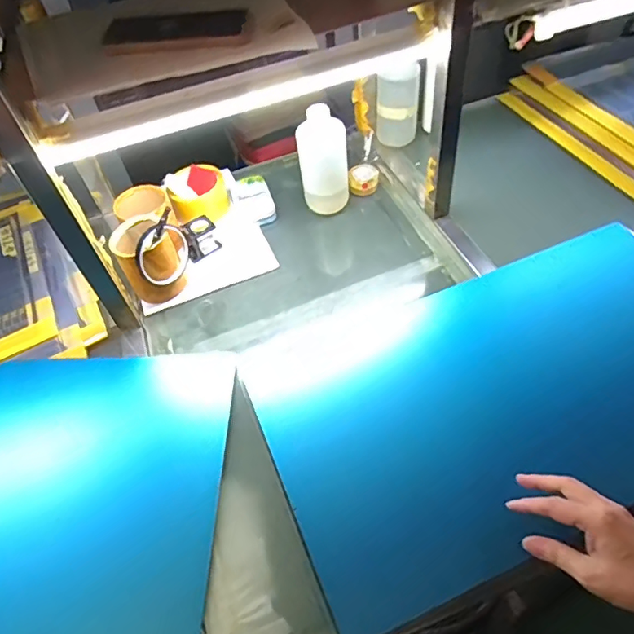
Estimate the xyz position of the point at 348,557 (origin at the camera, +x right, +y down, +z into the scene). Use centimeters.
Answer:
(5.7, 44.0, 92.8)

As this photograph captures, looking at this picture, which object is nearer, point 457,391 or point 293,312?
point 293,312

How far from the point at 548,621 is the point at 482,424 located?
19.99 inches

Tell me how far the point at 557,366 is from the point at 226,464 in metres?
0.57

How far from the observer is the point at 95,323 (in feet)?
2.42

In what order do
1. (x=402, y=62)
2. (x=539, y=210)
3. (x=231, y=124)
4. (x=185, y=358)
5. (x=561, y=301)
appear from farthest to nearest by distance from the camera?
(x=231, y=124)
(x=539, y=210)
(x=402, y=62)
(x=561, y=301)
(x=185, y=358)

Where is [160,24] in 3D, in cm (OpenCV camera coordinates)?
(-18.3, -34.0, 58.1)

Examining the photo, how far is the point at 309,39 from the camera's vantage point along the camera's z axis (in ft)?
1.84

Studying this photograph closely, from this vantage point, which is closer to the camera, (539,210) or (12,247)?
(12,247)

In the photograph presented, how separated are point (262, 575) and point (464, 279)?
1.557 ft

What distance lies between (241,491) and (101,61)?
51.2 cm

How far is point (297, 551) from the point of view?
52.0 cm

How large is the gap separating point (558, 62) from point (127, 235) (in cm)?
107.6

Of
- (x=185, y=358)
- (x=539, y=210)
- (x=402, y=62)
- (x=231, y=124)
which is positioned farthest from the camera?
(x=231, y=124)

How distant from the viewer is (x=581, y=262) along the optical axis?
74.5 cm

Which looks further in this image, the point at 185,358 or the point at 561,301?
the point at 561,301

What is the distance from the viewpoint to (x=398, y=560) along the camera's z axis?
36.66 inches

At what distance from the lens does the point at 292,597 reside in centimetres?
50.0

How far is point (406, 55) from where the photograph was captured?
2.905ft

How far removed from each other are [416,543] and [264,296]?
1.816 feet

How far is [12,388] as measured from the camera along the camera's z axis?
67.8cm

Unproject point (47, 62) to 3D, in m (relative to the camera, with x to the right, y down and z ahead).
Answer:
(-0.304, -0.288, 0.563)

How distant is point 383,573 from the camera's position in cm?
92.7
